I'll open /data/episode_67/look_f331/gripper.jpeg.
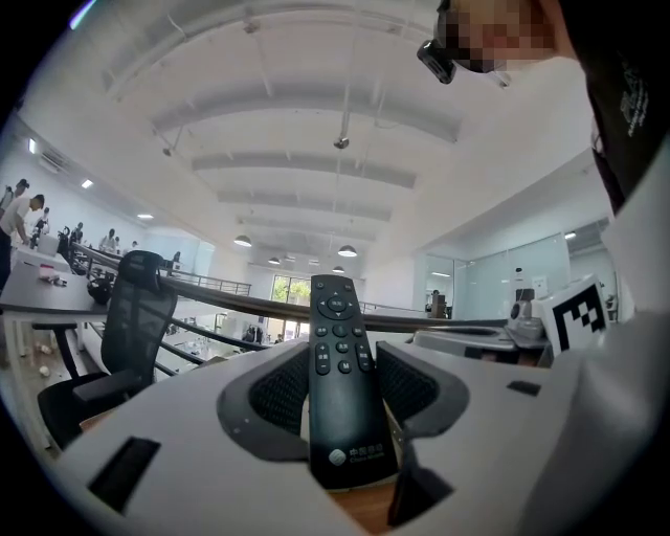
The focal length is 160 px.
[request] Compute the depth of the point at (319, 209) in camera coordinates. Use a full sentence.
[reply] From the lens, the point at (319, 209) is about 4.45 m away.
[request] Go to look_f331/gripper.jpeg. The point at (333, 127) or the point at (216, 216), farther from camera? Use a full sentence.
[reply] Of the point at (333, 127) and the point at (216, 216), the more distant from the viewpoint is the point at (216, 216).
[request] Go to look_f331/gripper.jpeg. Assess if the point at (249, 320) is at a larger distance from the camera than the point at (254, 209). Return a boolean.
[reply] True
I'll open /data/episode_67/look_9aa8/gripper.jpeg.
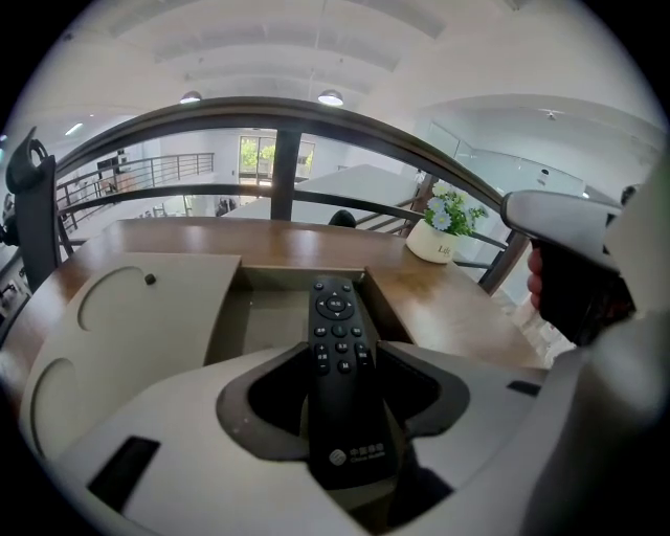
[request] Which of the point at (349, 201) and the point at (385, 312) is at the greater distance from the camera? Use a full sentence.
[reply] Of the point at (349, 201) and the point at (385, 312), the one with the larger depth is the point at (349, 201).
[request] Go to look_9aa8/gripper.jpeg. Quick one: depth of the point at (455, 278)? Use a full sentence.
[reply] The distance from the camera to the point at (455, 278) is 0.31 m.
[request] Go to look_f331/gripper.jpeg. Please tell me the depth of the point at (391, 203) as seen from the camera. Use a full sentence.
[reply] Seen from the camera, the point at (391, 203) lies at a depth of 4.10 m.
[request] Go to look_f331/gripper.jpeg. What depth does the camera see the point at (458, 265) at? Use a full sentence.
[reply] The point at (458, 265) has a depth from the camera of 3.67 m.
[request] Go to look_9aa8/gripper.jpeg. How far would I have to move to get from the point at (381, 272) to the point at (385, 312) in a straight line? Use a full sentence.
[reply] The distance from the point at (381, 272) to the point at (385, 312) is 0.11 m.
